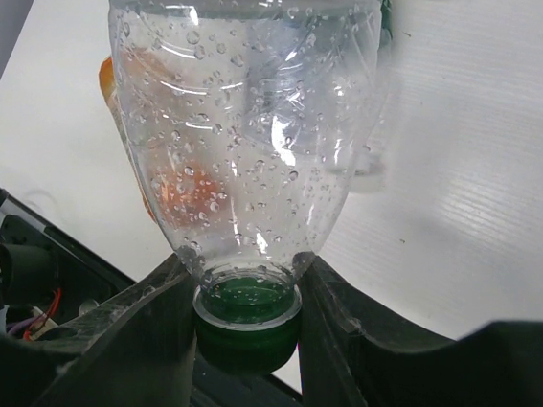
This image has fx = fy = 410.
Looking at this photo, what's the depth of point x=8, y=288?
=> Somewhere near 38.5cm.
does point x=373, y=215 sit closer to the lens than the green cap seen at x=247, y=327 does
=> No
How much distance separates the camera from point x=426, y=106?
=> That's 32.8cm.
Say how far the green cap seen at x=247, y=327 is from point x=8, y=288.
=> 37.8cm or so.
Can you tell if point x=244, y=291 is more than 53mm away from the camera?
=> Yes
